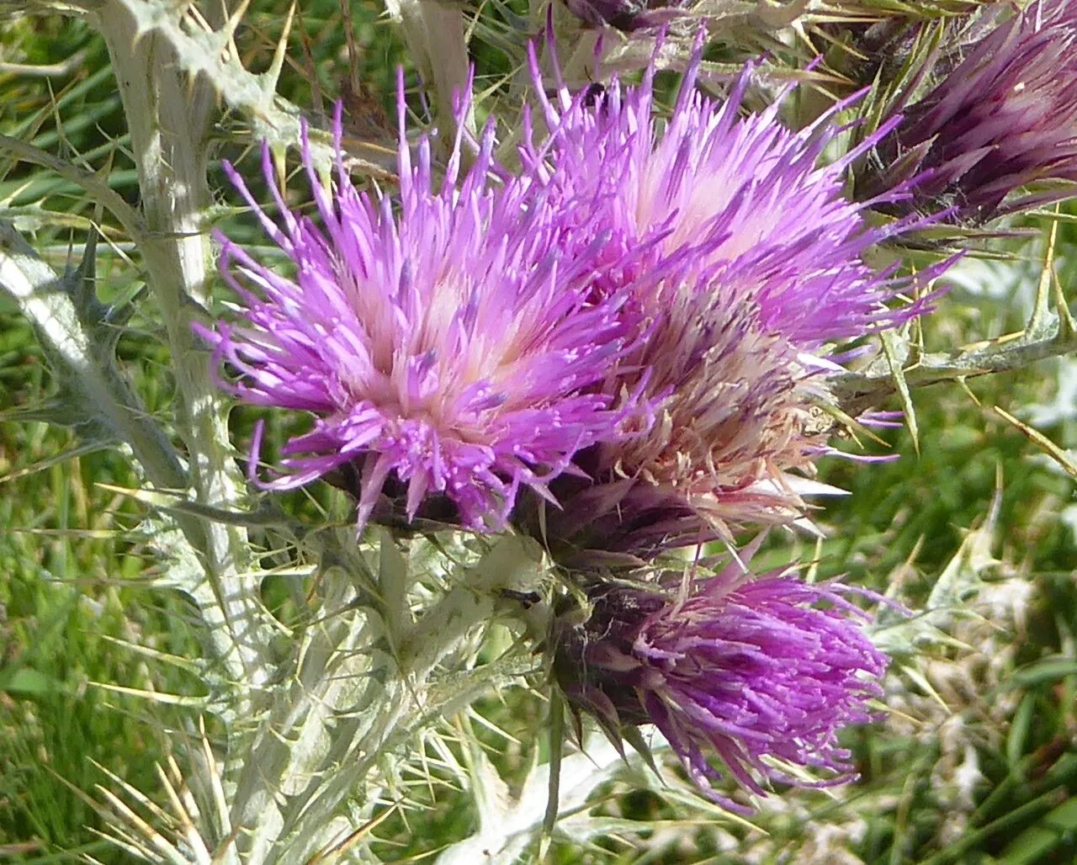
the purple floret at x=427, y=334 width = 2.6 cm.
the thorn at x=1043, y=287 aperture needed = 0.1 cm.
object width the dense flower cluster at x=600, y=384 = 4.8 cm.
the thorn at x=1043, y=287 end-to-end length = 1.0 cm.
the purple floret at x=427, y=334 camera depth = 10.4 cm.
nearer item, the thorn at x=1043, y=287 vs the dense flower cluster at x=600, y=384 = The dense flower cluster.
